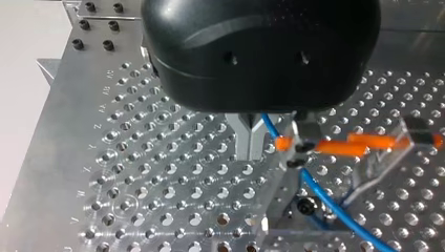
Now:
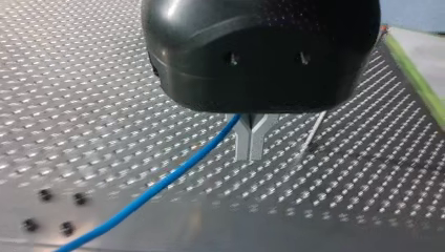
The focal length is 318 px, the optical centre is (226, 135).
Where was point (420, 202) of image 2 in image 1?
out of view
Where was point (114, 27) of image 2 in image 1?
out of view
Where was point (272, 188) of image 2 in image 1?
out of view
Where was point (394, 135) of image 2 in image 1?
out of view
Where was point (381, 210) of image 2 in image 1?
out of view
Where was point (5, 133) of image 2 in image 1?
out of view
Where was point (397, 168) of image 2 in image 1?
out of view
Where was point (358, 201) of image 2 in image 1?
out of view
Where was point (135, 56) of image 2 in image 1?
out of view
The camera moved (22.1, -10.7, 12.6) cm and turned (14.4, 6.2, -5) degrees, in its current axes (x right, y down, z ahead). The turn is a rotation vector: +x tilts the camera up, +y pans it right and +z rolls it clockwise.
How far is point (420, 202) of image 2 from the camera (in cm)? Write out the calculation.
In image 1: out of view, so can't triangulate
Depth: about 38.5 cm
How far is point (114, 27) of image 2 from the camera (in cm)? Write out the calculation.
In image 1: out of view, so can't triangulate
Depth: about 54.5 cm
